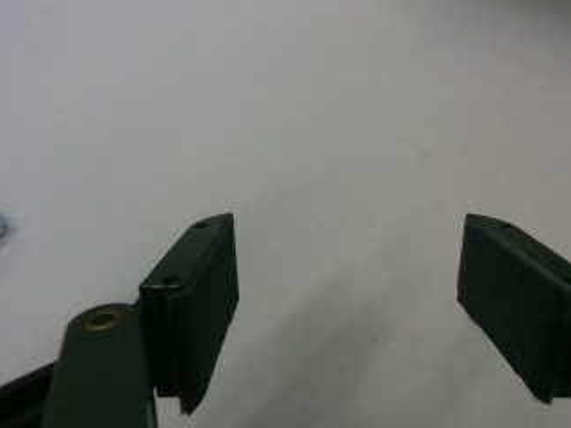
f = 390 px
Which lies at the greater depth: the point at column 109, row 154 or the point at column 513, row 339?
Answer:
The point at column 109, row 154
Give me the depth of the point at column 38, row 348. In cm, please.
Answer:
Approximately 13.2cm
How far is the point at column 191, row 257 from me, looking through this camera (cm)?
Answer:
Approximately 7.8cm
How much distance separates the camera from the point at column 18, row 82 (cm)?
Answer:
Approximately 22.3cm
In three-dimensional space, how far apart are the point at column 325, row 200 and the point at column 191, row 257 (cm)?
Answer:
Approximately 9.4cm
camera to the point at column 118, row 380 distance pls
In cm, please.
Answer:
Approximately 5.4cm
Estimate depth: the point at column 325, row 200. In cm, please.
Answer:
Approximately 16.4cm
